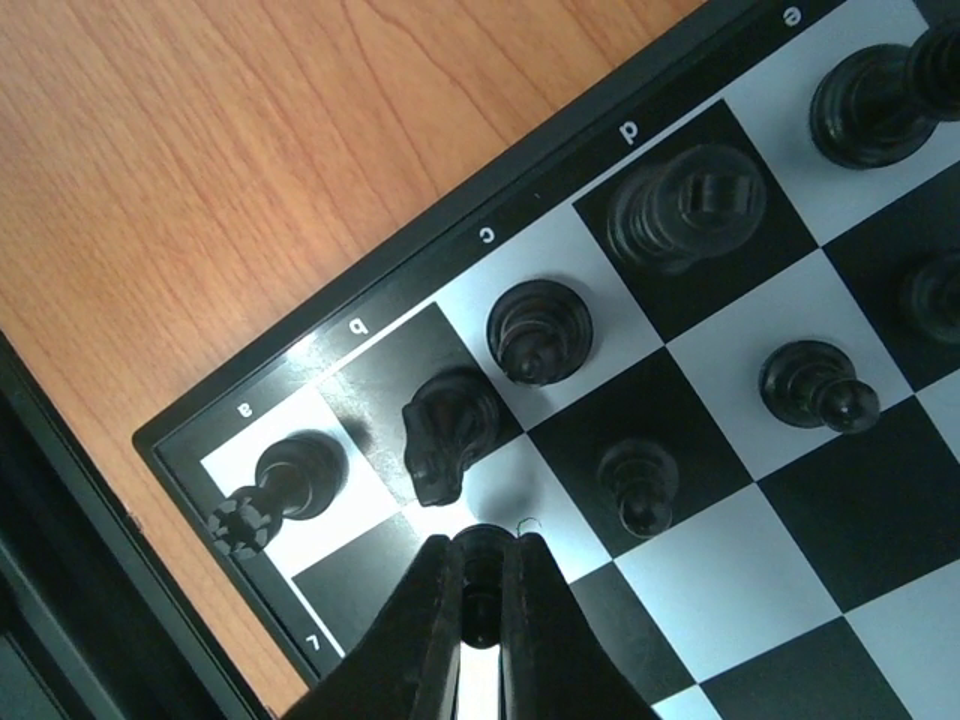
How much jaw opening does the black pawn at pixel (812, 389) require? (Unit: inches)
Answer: 0.6 inches
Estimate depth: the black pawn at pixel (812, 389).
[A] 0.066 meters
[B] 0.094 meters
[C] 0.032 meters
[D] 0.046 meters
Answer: B
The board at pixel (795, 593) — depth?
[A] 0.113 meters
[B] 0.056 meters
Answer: A
